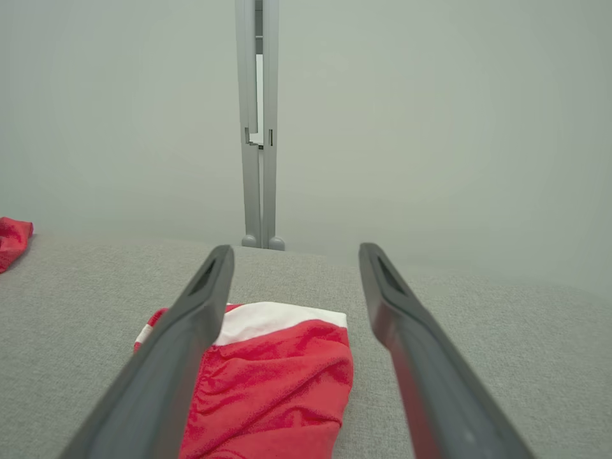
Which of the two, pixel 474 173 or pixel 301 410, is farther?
pixel 474 173

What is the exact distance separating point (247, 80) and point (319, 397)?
0.624m

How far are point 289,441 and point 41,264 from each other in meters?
0.403

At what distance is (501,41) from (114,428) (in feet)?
2.451

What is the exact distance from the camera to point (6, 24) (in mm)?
638

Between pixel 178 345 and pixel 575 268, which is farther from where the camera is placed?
pixel 575 268

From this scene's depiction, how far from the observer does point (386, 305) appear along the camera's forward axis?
0.084 m

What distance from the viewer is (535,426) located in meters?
0.241

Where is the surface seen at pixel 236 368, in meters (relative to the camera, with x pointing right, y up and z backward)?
(-0.048, -0.096, -0.213)

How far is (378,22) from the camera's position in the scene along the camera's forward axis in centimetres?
58.0

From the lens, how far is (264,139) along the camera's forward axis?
69.2 centimetres

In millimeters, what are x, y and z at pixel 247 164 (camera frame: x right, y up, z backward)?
(-137, 150, -719)

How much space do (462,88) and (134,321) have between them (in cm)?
66.5

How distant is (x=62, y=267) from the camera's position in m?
0.380

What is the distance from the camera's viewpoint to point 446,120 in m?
0.634

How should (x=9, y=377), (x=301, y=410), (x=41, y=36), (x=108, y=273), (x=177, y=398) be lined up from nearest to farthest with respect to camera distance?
1. (x=177, y=398)
2. (x=301, y=410)
3. (x=9, y=377)
4. (x=108, y=273)
5. (x=41, y=36)

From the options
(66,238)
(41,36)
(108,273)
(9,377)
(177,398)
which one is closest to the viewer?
(177,398)

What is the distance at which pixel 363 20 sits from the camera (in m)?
0.581

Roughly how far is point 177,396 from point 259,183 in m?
0.694

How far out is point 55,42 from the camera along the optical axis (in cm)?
64.7

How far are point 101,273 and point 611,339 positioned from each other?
0.585 meters

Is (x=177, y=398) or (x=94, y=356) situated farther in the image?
(x=94, y=356)

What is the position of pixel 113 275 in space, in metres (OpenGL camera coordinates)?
(-0.239, -0.057, -0.373)
